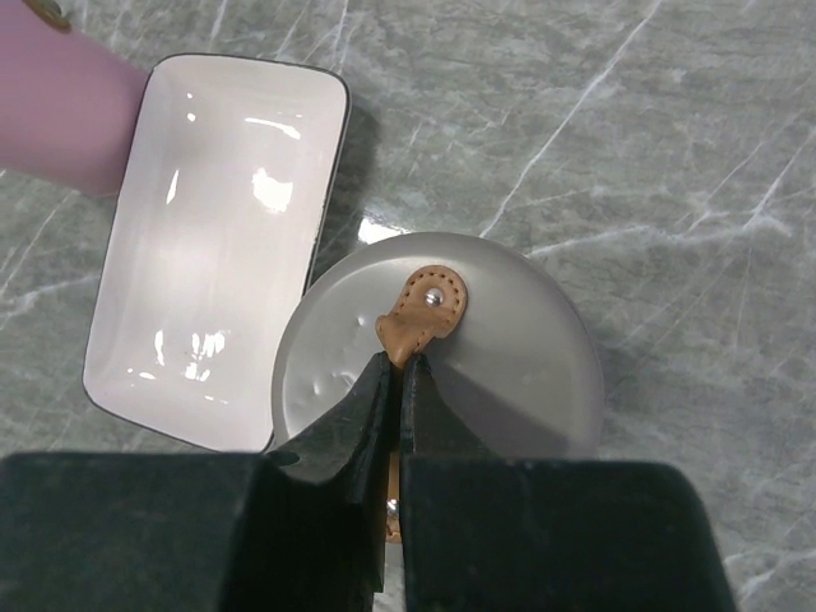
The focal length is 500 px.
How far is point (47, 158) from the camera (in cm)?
31.6
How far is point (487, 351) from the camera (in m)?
0.14
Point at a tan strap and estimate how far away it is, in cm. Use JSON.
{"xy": [422, 318], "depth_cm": 14.2}
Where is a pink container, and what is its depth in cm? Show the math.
Position in the image: (58, 116)
Edges: (41, 176), (75, 32)
Span in pixels = sqrt((75 - 41)^2 + (176 - 32)^2) = 148 px
Real span: about 9.4 cm
Distance = focal length * real span / span in pixels = 500 * 9.4 / 148 = 31.8 cm
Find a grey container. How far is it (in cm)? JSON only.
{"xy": [510, 369], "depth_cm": 14.4}
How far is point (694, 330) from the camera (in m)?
0.28
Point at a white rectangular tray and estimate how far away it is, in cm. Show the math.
Position in the image: (217, 242)
Edges: (167, 433), (256, 60)
Span in pixels = sqrt((256 - 167)^2 + (433 - 60)^2) = 383 px
Real span: about 25.1 cm
Distance = focal length * real span / span in pixels = 500 * 25.1 / 383 = 32.8 cm
